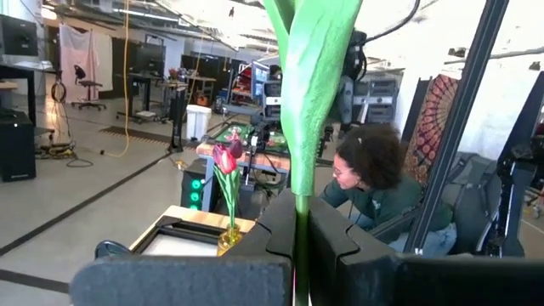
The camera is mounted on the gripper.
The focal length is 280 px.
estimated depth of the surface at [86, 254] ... 185.9 cm
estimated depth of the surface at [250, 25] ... 492.8 cm
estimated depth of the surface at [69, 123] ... 467.2 cm
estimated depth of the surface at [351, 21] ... 8.0 cm
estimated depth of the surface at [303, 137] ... 8.6 cm
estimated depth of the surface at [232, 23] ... 494.0 cm
